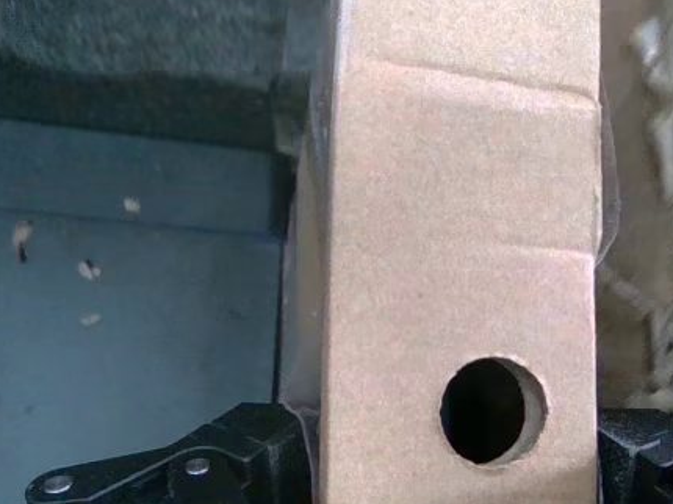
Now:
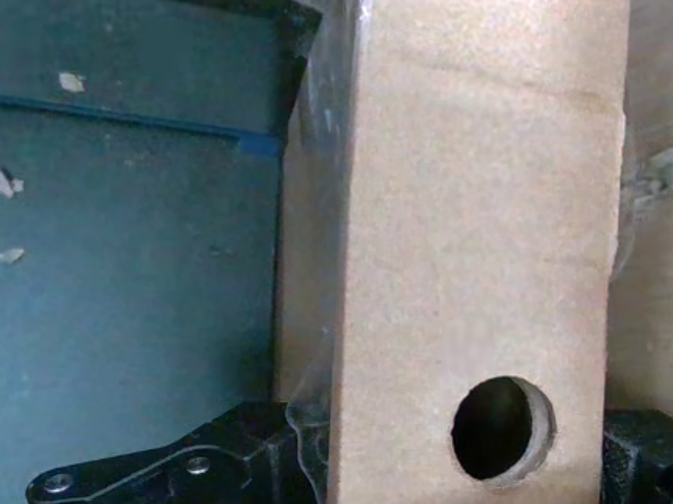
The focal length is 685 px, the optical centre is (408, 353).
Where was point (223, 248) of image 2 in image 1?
[236, 313]
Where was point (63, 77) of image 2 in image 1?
[126, 201]
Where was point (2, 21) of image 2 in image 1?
[88, 164]
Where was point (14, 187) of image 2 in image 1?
[94, 273]
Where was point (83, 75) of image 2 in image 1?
[140, 199]
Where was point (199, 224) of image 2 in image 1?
[219, 297]
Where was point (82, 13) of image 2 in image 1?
[140, 155]
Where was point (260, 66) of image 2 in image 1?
[264, 184]
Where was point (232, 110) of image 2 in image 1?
[243, 216]
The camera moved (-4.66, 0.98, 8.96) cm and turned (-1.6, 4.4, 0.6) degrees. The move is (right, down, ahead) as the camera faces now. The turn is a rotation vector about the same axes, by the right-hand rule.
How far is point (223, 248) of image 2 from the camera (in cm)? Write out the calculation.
Same point in image 1: (236, 313)
Lens distortion: small
Corrected for the turn = (236, 313) rotated by (1.6, -4.4, -0.6) degrees = (178, 295)
Shift in y = 295 - 248 = 47 px
Pixels from centre = 295 - 353 = -58 px
Depth = (focal length * move down - pixels from centre * move ahead) / shift = (685 * 0.98 - (-58) * 8.96) / 47 = (671.3 - (-519.68)) / 47 = 1190.98 / 47 = 25.3 cm
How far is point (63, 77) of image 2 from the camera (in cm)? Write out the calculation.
Same point in image 1: (126, 201)
Lens distortion: small
Corrected for the turn = (126, 201) rotated by (1.6, -4.4, -0.6) degrees = (58, 178)
Shift in y = 178 - 77 = 101 px
Pixels from centre = 178 - 353 = -175 px
Depth = (focal length * move down - pixels from centre * move ahead) / shift = (685 * 0.98 - (-175) * 8.96) / 101 = (671.3 - (-1568)) / 101 = 2239.3 / 101 = 22.2 cm
